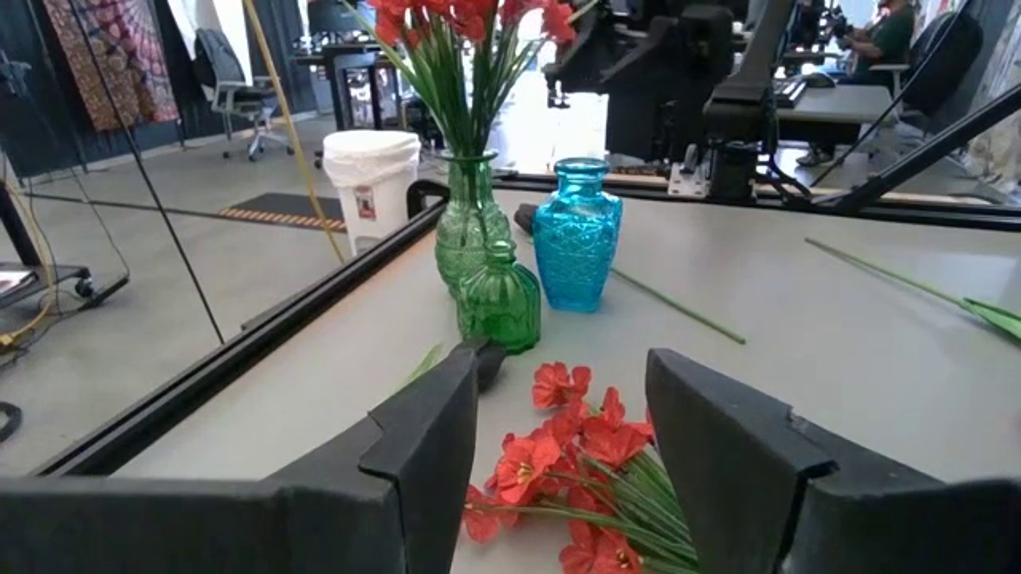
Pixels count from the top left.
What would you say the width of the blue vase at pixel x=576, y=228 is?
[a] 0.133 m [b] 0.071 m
b
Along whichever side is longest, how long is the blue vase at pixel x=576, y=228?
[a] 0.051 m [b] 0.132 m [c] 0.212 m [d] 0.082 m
b
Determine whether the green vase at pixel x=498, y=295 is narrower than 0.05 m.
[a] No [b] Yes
a
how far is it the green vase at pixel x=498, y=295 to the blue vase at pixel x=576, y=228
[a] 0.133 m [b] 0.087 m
b
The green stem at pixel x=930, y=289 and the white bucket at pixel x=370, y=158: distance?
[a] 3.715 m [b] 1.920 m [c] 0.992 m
b
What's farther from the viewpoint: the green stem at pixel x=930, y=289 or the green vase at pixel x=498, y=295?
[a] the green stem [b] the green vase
a
